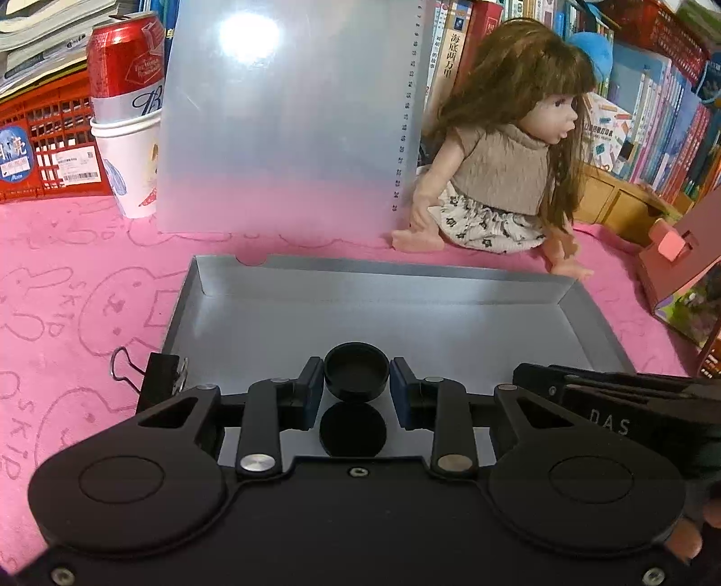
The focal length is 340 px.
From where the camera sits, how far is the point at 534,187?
0.28 m

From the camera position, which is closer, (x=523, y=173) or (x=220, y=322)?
(x=220, y=322)

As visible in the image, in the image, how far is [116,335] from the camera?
17.1cm

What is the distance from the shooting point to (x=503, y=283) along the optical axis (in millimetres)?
236

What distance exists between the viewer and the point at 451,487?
0.05 m

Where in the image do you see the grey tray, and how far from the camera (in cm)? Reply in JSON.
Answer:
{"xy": [590, 311], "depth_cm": 22.9}

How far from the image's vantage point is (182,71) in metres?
0.20

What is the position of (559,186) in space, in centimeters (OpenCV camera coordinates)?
(19.6, -9.5, 27.7)

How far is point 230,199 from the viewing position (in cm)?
25.4

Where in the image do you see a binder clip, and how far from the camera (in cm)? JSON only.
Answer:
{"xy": [149, 379], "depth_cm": 12.5}

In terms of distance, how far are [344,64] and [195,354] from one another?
0.803 ft

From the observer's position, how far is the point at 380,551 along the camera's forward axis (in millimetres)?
39

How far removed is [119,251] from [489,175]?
32.8 cm

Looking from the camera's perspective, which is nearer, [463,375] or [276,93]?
[463,375]

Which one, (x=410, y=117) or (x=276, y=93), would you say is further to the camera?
(x=410, y=117)

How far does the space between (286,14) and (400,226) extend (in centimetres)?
21.2

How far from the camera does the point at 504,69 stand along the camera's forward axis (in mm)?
204

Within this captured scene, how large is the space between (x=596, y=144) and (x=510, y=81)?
0.765ft

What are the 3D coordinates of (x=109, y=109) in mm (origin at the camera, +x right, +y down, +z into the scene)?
(-188, -132, 175)

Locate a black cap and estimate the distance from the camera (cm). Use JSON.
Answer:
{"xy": [357, 372], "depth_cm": 16.3}
